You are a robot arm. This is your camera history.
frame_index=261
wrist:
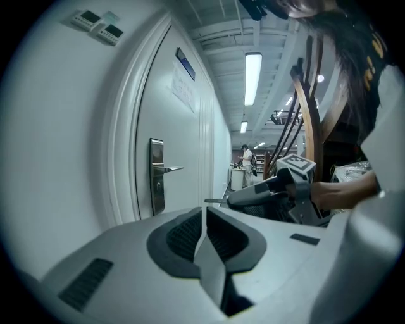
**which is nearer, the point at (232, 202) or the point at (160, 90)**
In this photo, of the point at (232, 202) and the point at (160, 90), the one closer to the camera is the point at (232, 202).

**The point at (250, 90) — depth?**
From where the picture was taken, the point at (250, 90) is about 131.0 centimetres away.

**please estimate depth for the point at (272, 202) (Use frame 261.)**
The range from the camera to the point at (272, 202) is 13.1 centimetres.

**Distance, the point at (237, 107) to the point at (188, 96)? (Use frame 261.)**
The estimated distance from the point at (188, 96) to the point at (237, 107) is 239.1 centimetres.

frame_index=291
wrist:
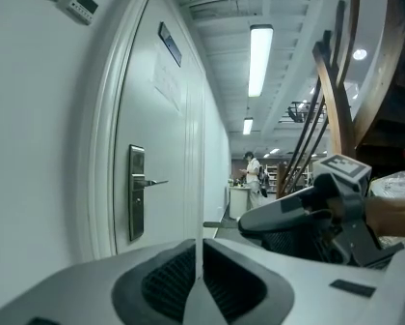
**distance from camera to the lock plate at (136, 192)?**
Judging by eye, the lock plate at (136, 192) is 46.0 centimetres from the camera.

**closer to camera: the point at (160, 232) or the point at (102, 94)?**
In the depth comparison of the point at (160, 232) and the point at (102, 94), the closer one is the point at (102, 94).

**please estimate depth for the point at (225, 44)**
Judging by eye, the point at (225, 44) is 149.2 centimetres from the camera.

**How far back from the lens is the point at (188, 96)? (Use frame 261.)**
The z-distance from the camera to the point at (188, 96) is 60.3 centimetres.

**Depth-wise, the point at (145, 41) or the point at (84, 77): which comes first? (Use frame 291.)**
The nearer to the camera, of the point at (145, 41) and the point at (84, 77), is the point at (84, 77).

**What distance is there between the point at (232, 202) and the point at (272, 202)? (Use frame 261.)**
The point at (232, 202) and the point at (272, 202) sit about 6.9 centimetres from each other.

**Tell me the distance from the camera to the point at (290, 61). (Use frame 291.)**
The point at (290, 61) has a depth from the camera of 162.7 centimetres.

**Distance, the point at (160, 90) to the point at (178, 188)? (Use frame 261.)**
The Euclidean distance from the point at (160, 90) to the point at (178, 188) measures 53.1 centimetres.

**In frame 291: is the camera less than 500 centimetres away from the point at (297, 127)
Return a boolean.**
true

